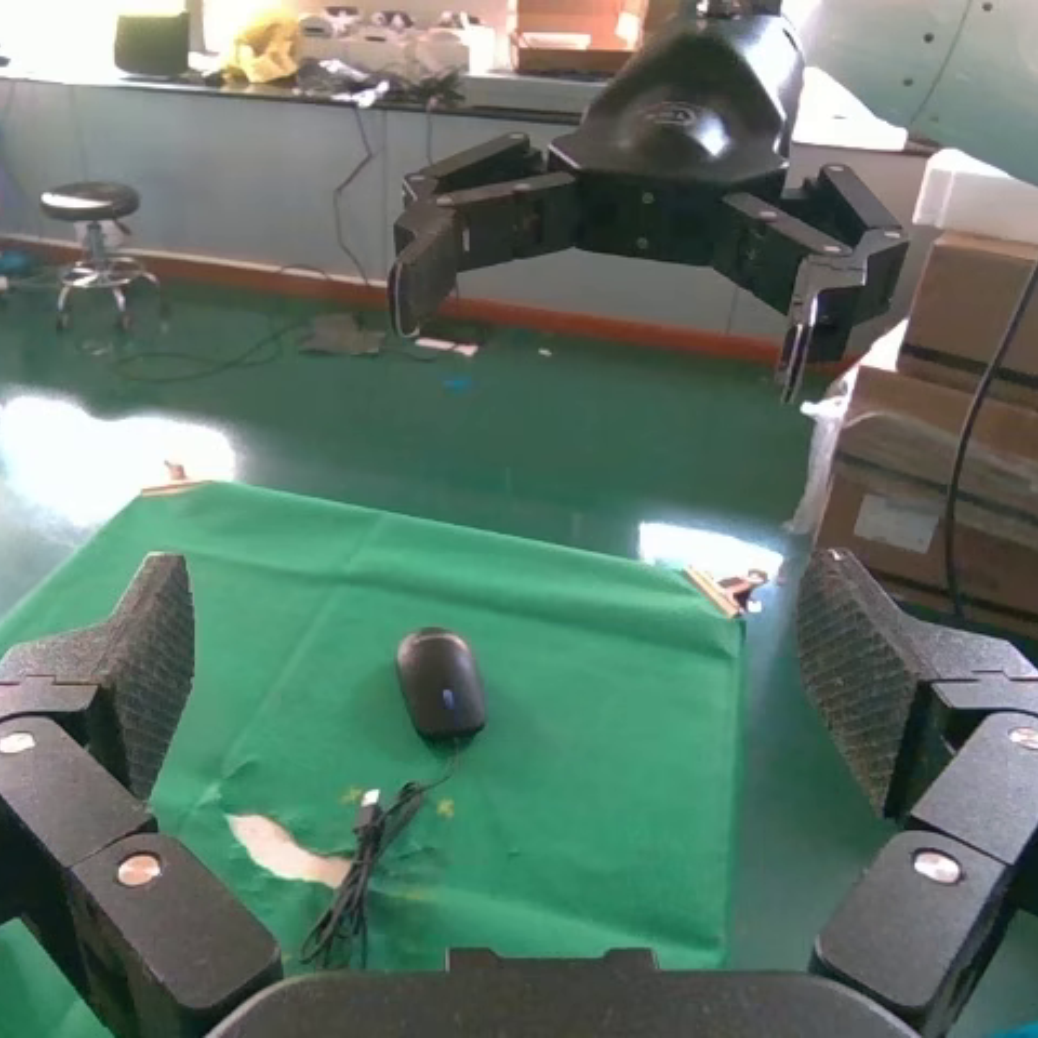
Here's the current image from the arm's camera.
Question: What would the mouse at [442, 684] measure tip to tip (inches)? Leave out the unit.
Answer: 3.4

Question: Would you say the mouse at [442, 684] is wider than 3 inches?
Answer: Nope

